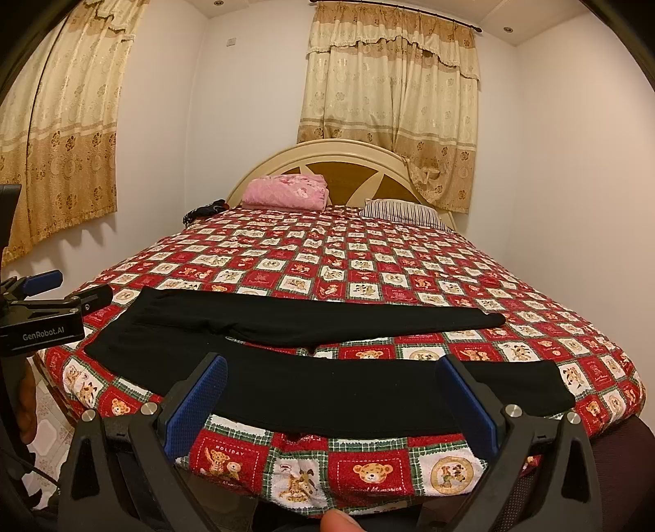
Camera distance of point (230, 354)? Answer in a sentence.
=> The z-distance from the camera to point (230, 354) is 0.37 metres.
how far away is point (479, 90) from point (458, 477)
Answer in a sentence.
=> distance from point (458, 477) to point (479, 90) is roughly 2.56 metres
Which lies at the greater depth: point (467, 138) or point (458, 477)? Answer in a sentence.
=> Of the two, point (467, 138) and point (458, 477), the farther is point (467, 138).
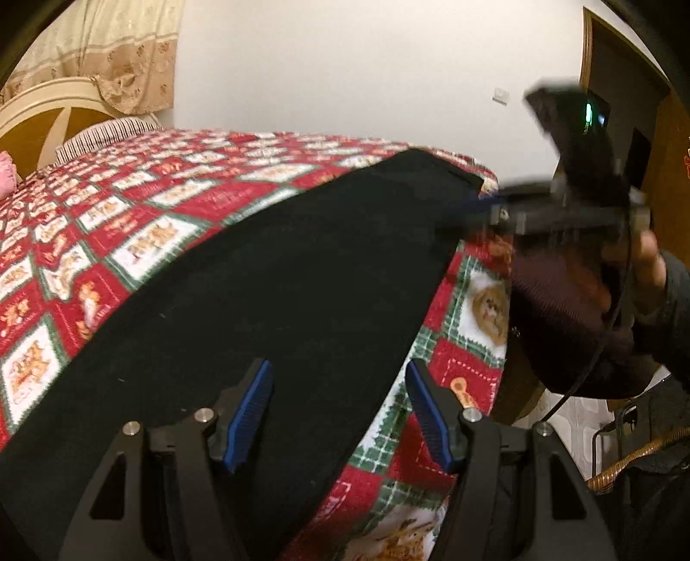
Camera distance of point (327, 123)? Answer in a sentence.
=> The z-distance from the camera to point (327, 123) is 1.35 metres.
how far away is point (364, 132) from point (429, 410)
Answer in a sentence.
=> distance from point (429, 410) to point (364, 132) is roughly 1.57 metres
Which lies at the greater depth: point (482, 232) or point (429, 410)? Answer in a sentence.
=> Of the two, point (482, 232) and point (429, 410), the farther is point (482, 232).
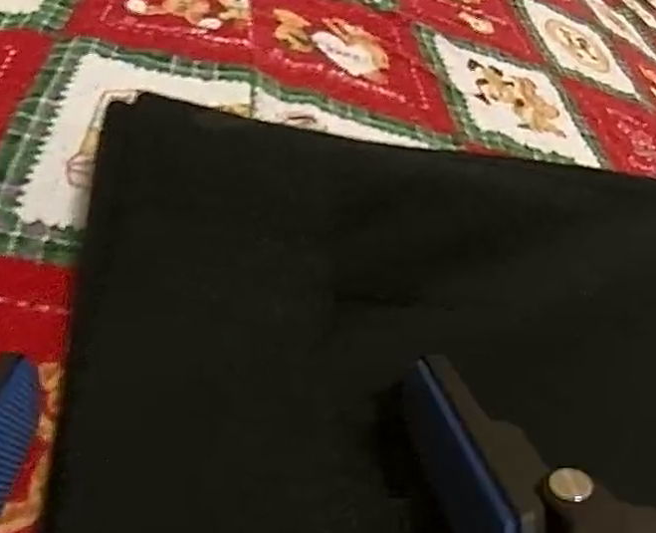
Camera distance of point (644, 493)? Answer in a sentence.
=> The z-distance from the camera to point (644, 493) is 0.14 metres.
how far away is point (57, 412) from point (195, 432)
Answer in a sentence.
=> distance from point (195, 432) to point (57, 412) is roughly 0.03 metres
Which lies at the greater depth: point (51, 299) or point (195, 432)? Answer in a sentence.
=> Of the two, point (51, 299) and point (195, 432), the farther is point (51, 299).
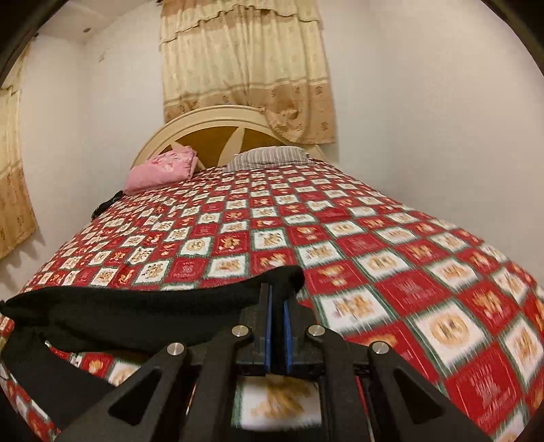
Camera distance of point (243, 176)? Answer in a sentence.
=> The z-distance from the camera to point (243, 176) is 1.19 metres.
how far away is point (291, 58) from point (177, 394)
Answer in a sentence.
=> distance from point (177, 394) to point (291, 58) is roughly 2.02 metres
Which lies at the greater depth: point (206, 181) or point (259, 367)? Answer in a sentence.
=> Of the two, point (206, 181) and point (259, 367), the farther is point (206, 181).
